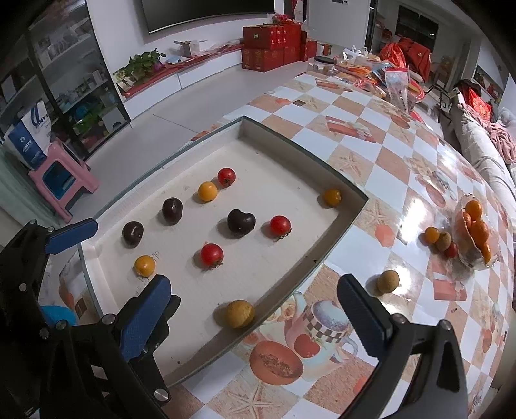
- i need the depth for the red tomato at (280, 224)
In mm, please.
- Around 193 mm.
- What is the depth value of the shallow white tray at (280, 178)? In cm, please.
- 24.5 cm or so.
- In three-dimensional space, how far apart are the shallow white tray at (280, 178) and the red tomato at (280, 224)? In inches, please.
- 3.1 in or so.
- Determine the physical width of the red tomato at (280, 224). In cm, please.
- It measures about 2.0 cm.
